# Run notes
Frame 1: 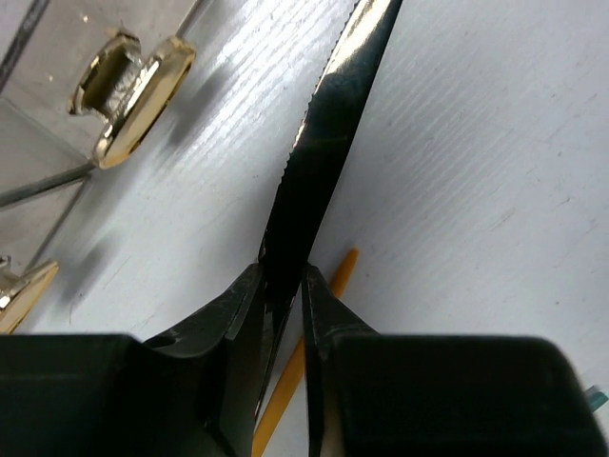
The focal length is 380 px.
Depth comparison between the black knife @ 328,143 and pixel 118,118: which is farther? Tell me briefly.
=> The black knife @ 328,143 is the more distant one.
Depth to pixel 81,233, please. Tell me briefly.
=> Pixel 81,233 sits about 145 millimetres away.
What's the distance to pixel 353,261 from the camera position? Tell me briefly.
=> Pixel 353,261 sits about 148 millimetres away.
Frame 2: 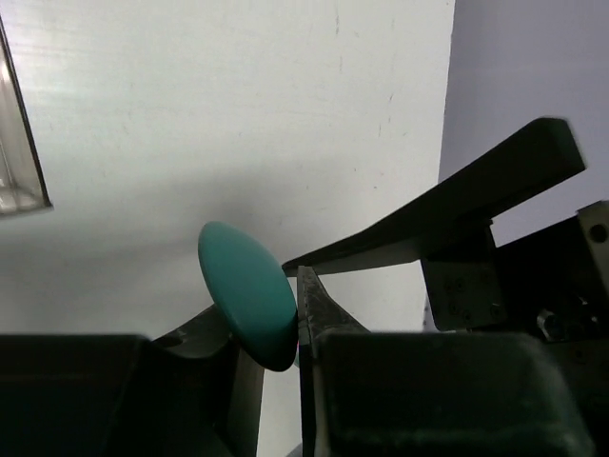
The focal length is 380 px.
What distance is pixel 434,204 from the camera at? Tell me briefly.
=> Depth: 146 millimetres.
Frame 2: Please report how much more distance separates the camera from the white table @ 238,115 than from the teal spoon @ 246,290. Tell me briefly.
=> 210 millimetres.
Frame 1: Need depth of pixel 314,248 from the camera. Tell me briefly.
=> The depth is 148 millimetres.
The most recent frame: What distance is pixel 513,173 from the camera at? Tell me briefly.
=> Approximately 125 millimetres.
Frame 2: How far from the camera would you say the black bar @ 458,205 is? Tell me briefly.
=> Roughly 140 millimetres.
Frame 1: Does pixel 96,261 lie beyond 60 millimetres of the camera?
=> Yes
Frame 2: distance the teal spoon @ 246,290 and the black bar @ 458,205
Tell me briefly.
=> I get 92 millimetres.
